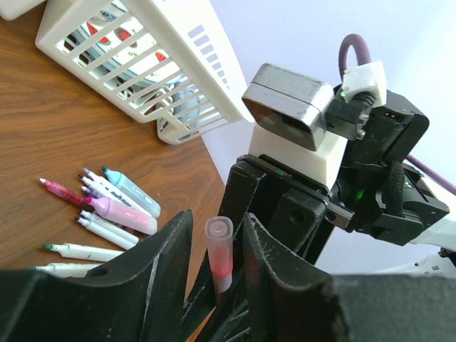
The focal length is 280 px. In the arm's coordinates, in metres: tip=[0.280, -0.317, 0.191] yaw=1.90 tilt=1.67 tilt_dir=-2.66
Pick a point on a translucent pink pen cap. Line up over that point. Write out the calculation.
Translucent pink pen cap: at (219, 227)
Where the gripper would land: (12, 308)
Error right in the image ~ 0.000 m
Error up in the image ~ -0.007 m (as if seen from straight overhead; perspective puts the point's pixel above the landing spot)
Image right, in the arm's axes = (cos(yaw), sin(yaw)) = (cos(1.90), sin(1.90)) = (-0.323, 0.946)
Image up, in the arm's axes = (-sin(yaw), cos(yaw)) = (-0.946, -0.323)
Move = error right * image right + error up * image up = 0.000 * (-0.323, 0.946) + (-0.007) * (-0.946, -0.323) = (0.007, 0.002) m
Target = tip + move = (0.280, -0.317) + (0.007, 0.002) = (0.287, -0.315) m
Distance to move = sqrt(0.007**2 + 0.002**2) = 0.007 m
Lined up before the move (within 0.02 m)? 0.007 < 0.02, so yes
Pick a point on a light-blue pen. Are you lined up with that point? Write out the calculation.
Light-blue pen: at (116, 177)
Where the gripper would land: (12, 308)
Error right in the image ~ 0.020 m
Error up in the image ~ 0.166 m
Image right, in the arm's axes = (cos(yaw), sin(yaw)) = (cos(1.90), sin(1.90)) = (-0.323, 0.946)
Image up, in the arm's axes = (-sin(yaw), cos(yaw)) = (-0.946, -0.323)
Move = error right * image right + error up * image up = 0.020 * (-0.323, 0.946) + 0.166 * (-0.946, -0.323) = (-0.163, -0.035) m
Target = tip + move = (0.280, -0.317) + (-0.163, -0.035) = (0.117, -0.352) m
Distance to move = sqrt((-0.163)**2 + (-0.035)**2) = 0.167 m
Lined up (within 0.02 m)? 0.167 >= 0.02, so no
